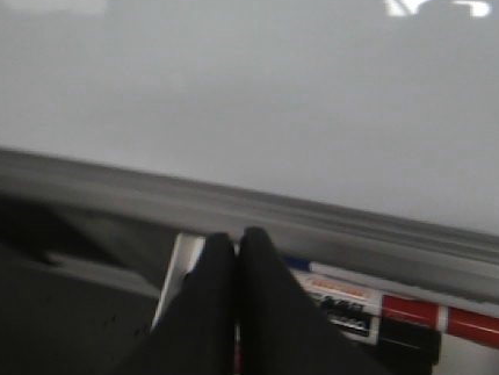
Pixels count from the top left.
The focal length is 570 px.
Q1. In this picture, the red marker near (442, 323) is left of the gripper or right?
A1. I'd say right.

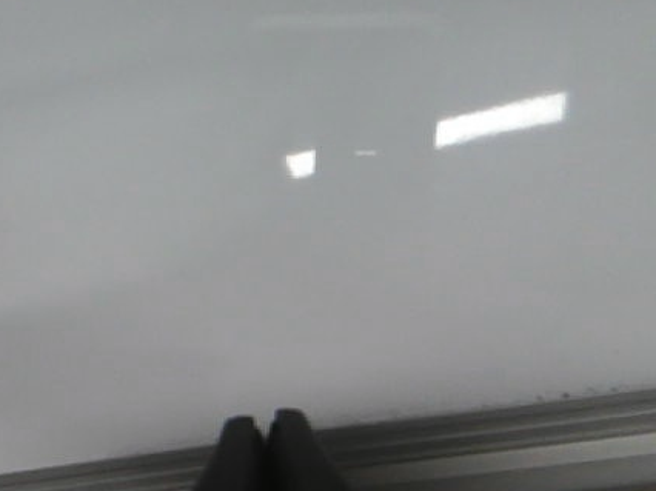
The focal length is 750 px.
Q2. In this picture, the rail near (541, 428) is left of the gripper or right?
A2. I'd say right.

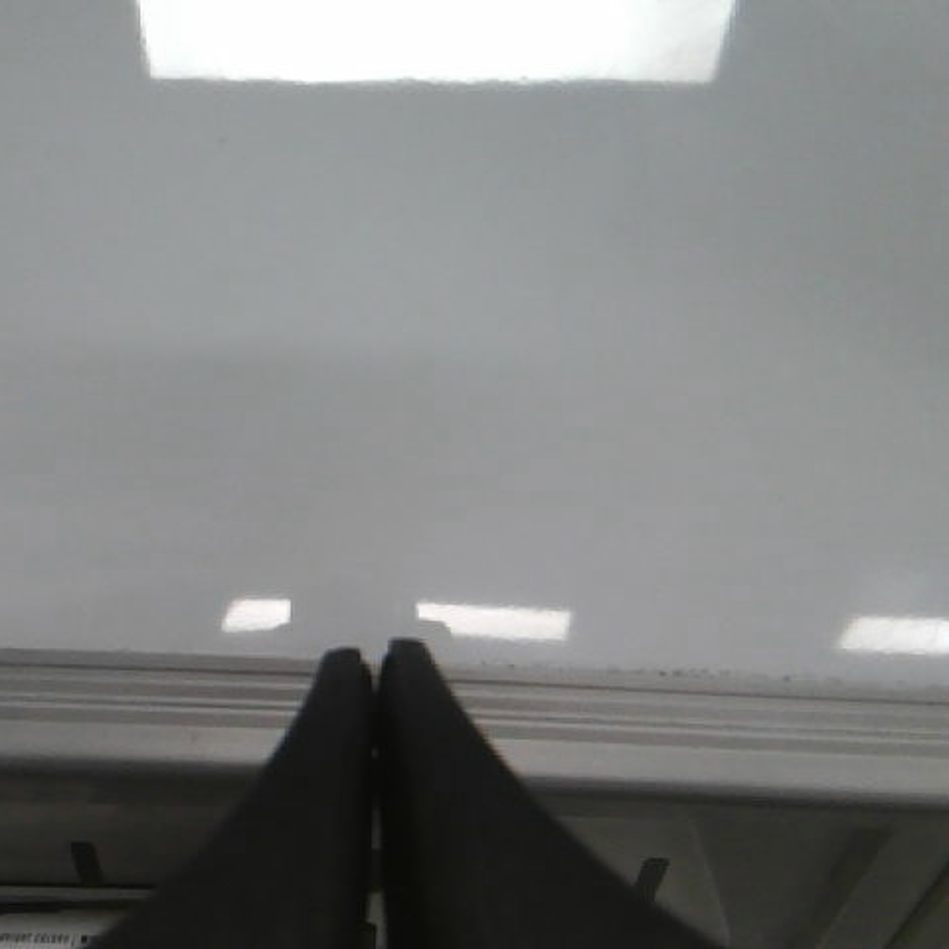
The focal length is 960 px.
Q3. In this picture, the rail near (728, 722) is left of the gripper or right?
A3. I'd say right.

